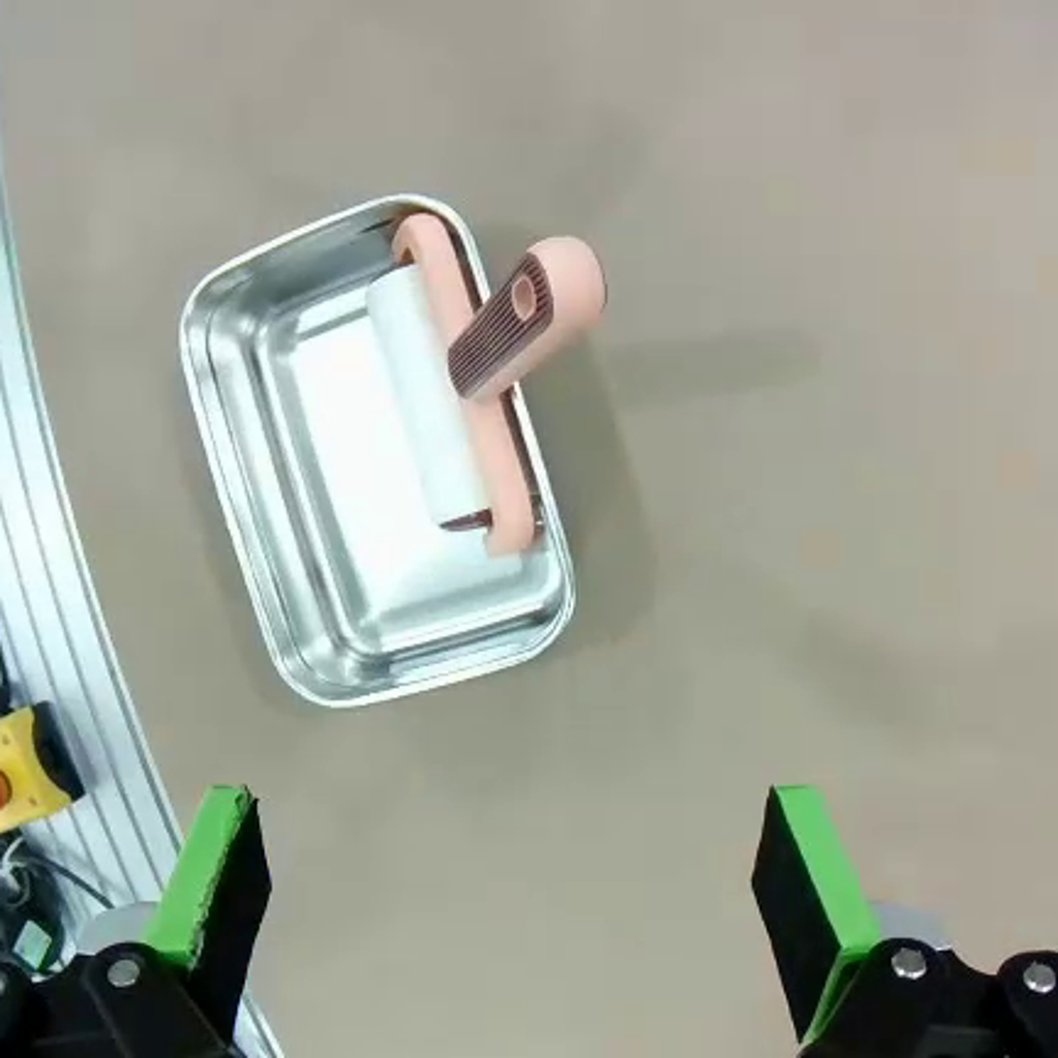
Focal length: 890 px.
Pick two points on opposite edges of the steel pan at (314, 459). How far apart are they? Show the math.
Real size ≈ 18.6 cm
Edge pixels: (302, 228), (445, 683)
Apparent size = √((445 - 302)² + (683 - 228)²) = 477 px
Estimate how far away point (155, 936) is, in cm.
10.6
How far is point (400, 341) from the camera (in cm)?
33.1
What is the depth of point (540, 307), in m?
0.219
